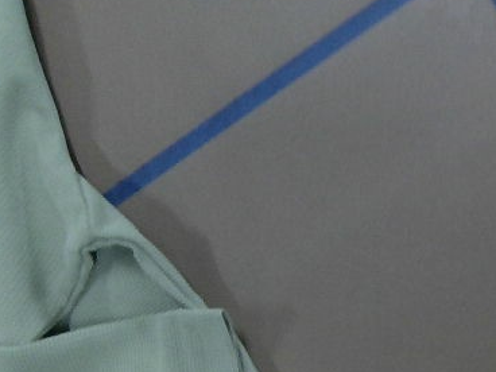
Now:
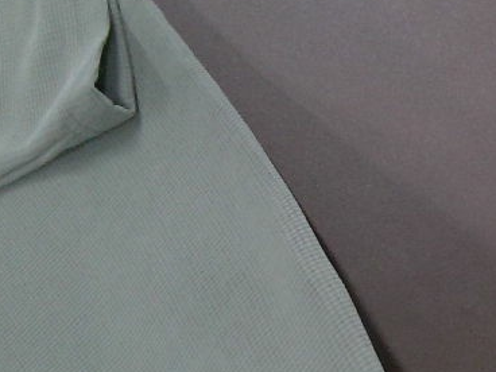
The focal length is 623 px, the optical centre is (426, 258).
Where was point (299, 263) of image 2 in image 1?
out of view
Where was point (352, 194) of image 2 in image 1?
out of view
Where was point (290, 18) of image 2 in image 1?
out of view
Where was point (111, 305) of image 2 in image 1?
out of view
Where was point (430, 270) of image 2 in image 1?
out of view
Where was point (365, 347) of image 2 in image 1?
out of view
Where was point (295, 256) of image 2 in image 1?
out of view
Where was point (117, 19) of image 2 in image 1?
out of view
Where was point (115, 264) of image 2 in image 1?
out of view
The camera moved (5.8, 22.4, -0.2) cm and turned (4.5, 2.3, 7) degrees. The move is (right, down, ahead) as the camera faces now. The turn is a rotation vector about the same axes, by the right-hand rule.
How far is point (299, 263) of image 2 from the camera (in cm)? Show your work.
In image 1: out of view, so can't triangulate
Depth by eye ≈ 24.2 cm
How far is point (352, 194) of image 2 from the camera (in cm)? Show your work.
In image 1: out of view, so can't triangulate
Depth by eye ≈ 24.9 cm
